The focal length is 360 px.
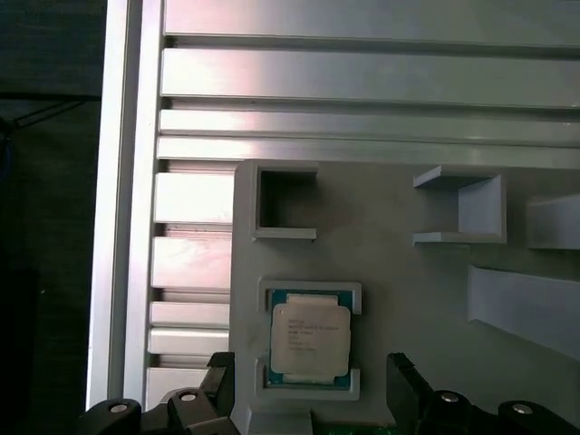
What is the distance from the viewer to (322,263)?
8.40 inches

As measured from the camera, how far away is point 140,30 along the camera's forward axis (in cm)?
22.9

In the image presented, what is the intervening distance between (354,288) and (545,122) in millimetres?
161

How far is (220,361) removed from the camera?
135 millimetres

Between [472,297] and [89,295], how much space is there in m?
1.108

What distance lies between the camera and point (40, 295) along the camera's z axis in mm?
1053

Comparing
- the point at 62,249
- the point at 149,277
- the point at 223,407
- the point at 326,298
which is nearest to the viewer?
the point at 223,407

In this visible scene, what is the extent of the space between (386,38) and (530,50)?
9.2 cm

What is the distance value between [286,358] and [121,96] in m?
0.188

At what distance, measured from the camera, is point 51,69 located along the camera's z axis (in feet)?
3.643

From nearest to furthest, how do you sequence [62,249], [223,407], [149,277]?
[223,407]
[149,277]
[62,249]

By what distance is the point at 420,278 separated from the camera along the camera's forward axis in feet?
0.698

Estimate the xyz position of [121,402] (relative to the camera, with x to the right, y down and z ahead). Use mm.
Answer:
(-48, 52, 102)

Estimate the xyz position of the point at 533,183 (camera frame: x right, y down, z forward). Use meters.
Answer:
(0.149, -0.023, 0.216)

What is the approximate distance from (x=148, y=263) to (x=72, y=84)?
3.780 feet

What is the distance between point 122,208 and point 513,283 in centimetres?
22.2

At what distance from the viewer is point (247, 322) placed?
0.693 ft

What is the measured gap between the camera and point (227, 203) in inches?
8.75

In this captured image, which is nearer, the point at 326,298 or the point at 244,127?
the point at 326,298

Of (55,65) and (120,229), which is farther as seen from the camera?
(55,65)

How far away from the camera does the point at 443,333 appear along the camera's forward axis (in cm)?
21.1

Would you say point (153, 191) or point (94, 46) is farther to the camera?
point (94, 46)

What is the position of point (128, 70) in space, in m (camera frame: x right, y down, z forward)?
(-0.102, -0.096, 0.227)
